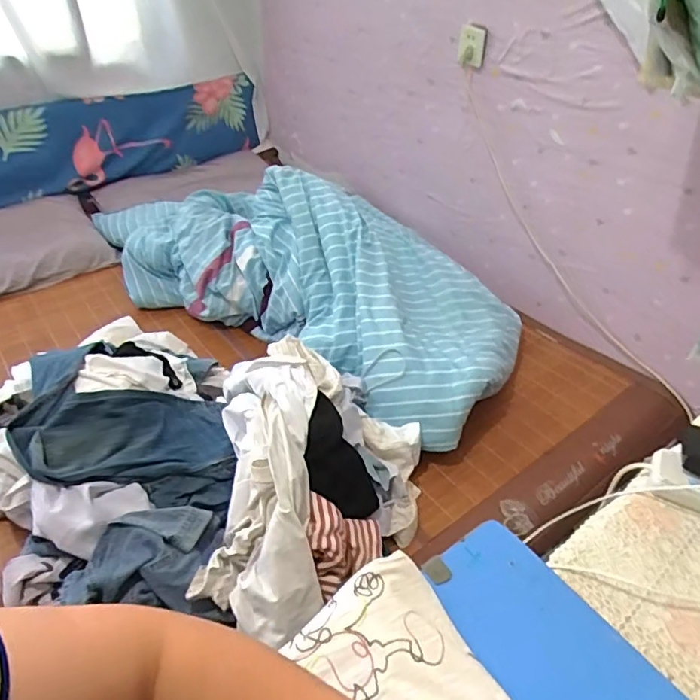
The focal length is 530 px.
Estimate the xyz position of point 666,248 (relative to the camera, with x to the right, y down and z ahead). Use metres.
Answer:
(0.733, -0.236, 1.233)

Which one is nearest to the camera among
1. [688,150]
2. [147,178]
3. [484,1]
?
[688,150]

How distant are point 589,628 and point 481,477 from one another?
56.8 centimetres

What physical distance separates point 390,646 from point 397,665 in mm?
17

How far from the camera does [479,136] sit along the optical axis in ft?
5.016

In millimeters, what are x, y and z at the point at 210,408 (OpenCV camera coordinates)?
(-308, 129, 1175)

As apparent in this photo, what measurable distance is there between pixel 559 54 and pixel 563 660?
1245 millimetres

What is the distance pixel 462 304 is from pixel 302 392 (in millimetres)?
536

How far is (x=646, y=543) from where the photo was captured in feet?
2.233

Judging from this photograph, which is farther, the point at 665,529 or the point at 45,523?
the point at 45,523

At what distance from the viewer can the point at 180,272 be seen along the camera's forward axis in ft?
5.207

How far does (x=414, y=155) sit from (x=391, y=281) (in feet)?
2.201

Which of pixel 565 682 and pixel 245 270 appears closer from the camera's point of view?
pixel 565 682

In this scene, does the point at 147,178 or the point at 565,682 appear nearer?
the point at 565,682

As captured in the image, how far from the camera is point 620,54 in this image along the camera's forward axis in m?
1.129

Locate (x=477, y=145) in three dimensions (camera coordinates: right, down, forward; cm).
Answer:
(37.2, -59.6, 155.3)

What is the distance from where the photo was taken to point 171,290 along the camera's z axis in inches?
64.59

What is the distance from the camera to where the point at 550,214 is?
56.45 inches

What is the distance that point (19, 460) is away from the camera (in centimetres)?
91.9

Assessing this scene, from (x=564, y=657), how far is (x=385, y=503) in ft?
1.602

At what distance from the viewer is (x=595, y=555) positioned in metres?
0.665

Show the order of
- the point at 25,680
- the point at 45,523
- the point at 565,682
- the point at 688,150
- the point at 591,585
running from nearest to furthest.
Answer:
the point at 25,680, the point at 565,682, the point at 591,585, the point at 45,523, the point at 688,150

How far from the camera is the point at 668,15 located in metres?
0.772
